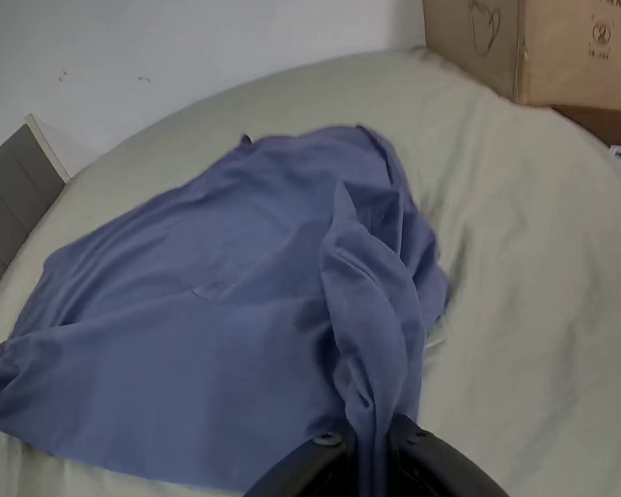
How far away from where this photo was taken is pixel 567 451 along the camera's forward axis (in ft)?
0.301

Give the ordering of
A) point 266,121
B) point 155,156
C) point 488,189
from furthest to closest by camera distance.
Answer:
1. point 155,156
2. point 266,121
3. point 488,189

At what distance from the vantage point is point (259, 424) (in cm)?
15.2

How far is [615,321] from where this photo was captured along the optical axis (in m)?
0.124

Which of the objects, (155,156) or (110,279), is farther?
(155,156)

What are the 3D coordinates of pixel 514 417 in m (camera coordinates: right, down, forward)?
(0.106, 0.090, 0.117)

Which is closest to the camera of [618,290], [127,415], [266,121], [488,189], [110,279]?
[618,290]

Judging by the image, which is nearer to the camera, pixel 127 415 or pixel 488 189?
pixel 127 415

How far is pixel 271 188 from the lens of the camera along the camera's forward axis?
11.61 inches

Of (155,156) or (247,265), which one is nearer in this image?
(247,265)

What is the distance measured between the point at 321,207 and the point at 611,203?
27.8 centimetres

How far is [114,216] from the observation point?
1.509 ft

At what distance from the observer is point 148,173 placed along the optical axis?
1.793 feet

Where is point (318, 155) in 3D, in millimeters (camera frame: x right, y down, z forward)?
(5, -92, 294)

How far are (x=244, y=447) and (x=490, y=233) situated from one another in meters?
0.229

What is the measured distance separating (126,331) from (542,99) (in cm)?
62.0

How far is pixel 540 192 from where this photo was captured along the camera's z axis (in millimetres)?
221

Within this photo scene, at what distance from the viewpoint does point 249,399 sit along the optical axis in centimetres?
16.4

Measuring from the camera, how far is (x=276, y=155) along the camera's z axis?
1.013ft

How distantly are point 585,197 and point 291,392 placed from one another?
303mm

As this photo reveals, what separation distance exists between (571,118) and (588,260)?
12.12 inches

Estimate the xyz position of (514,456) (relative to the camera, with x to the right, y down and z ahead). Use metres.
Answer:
(0.101, 0.107, 0.104)

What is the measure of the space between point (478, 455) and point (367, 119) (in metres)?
0.411
